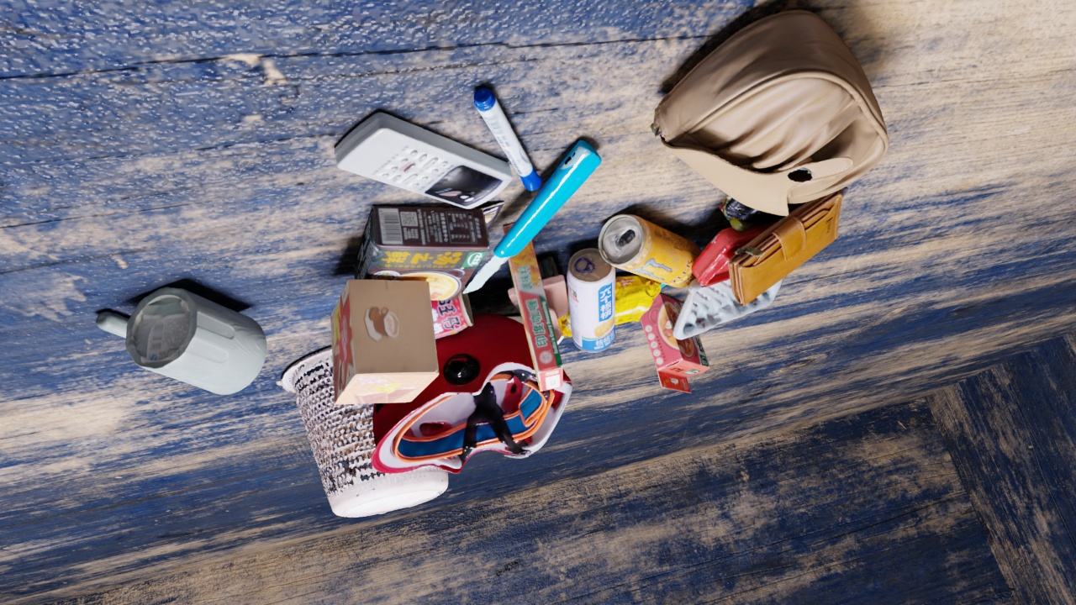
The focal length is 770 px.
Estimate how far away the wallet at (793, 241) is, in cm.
81.7
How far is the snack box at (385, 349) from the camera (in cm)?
72.4
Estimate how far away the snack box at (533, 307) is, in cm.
77.4
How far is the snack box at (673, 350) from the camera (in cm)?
110.7
